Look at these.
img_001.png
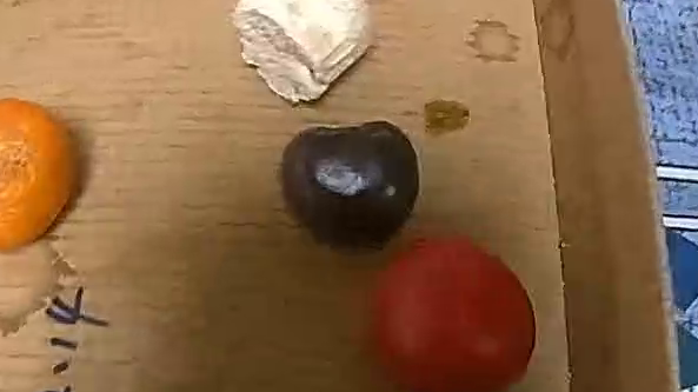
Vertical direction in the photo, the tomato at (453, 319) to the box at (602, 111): up.
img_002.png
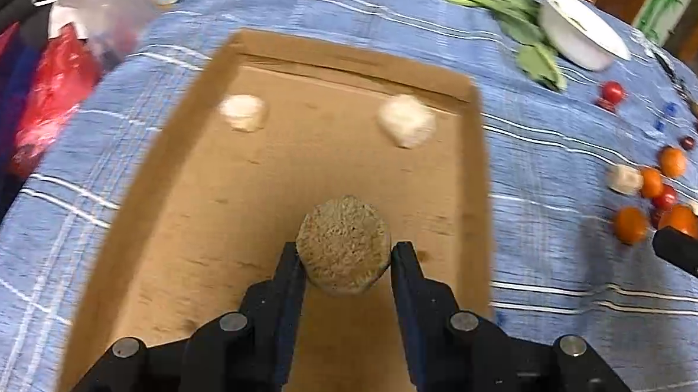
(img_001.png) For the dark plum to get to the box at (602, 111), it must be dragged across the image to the right.
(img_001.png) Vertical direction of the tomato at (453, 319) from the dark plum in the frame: down
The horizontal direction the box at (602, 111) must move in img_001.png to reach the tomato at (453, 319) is left.
